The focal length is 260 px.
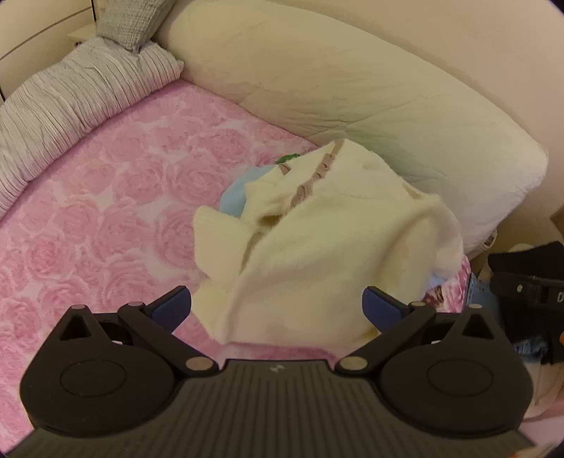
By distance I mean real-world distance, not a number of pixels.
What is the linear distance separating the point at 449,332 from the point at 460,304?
0.437 m

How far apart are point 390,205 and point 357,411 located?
6.69 inches

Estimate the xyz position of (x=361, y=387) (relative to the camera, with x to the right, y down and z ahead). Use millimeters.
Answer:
(20, 38, 51)

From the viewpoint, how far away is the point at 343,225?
0.195m

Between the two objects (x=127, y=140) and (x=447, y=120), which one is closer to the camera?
(x=447, y=120)

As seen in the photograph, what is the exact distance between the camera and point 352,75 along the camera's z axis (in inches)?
16.54

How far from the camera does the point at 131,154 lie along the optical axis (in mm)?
520

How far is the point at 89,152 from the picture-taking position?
20.04 inches

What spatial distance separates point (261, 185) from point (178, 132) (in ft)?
1.166

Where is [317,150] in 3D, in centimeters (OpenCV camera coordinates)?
(5.6, -10.4, 35.8)

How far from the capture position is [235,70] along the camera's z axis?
1.808 feet

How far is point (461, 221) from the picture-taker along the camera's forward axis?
429 millimetres

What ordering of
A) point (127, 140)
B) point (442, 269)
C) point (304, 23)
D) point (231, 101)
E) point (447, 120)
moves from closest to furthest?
point (442, 269), point (447, 120), point (304, 23), point (127, 140), point (231, 101)

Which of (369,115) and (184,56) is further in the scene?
(184,56)

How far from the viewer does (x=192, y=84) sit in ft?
2.188

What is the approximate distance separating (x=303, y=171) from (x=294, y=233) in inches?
5.32

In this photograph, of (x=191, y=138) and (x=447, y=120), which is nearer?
(x=447, y=120)

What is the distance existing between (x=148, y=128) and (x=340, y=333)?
2.000 feet

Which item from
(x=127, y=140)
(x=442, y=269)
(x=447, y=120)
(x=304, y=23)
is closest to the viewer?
(x=442, y=269)

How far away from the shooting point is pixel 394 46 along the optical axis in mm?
396

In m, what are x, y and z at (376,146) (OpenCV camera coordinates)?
(0.184, -0.144, 0.449)

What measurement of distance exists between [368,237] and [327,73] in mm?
397

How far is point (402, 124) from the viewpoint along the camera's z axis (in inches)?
16.07
